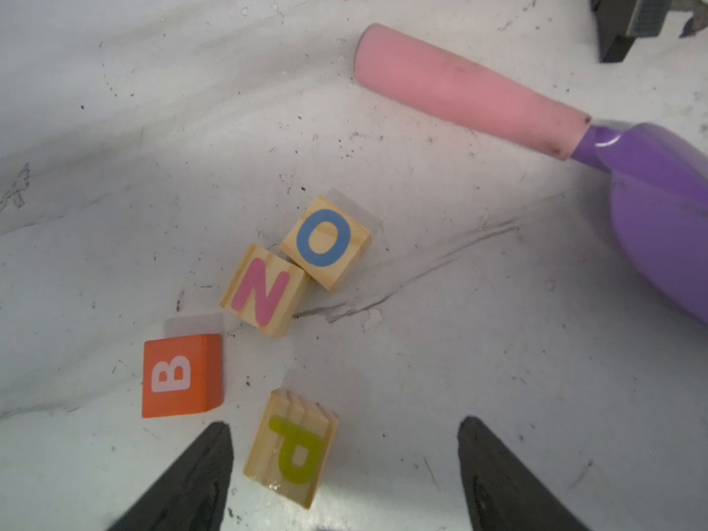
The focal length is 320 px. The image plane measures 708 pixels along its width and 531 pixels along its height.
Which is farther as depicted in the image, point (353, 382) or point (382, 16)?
point (382, 16)

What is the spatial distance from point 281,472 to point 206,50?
0.21m

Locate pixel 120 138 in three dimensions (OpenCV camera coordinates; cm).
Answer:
(-13.7, -7.0, 17.9)

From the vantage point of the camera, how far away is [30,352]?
0.16m

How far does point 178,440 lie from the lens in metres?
0.14

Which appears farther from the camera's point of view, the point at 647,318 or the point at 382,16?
the point at 382,16

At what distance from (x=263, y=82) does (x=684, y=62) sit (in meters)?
0.21

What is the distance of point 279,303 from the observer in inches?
5.34

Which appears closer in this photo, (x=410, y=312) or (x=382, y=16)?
(x=410, y=312)

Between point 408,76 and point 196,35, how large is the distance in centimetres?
14.0

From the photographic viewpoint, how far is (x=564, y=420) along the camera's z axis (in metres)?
0.13

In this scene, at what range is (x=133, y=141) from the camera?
0.583ft

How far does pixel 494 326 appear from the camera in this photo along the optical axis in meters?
0.14

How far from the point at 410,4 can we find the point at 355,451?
21.6 centimetres

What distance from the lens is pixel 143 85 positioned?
185 mm

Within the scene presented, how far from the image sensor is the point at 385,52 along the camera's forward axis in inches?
5.78

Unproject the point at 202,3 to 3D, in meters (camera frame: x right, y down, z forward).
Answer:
(-0.097, -0.156, 0.194)

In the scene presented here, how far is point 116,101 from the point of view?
0.18 m

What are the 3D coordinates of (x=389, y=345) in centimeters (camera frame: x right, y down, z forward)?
(1.5, 3.3, 14.1)

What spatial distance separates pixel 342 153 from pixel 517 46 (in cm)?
10.4

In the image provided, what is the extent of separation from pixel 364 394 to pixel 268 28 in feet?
0.65
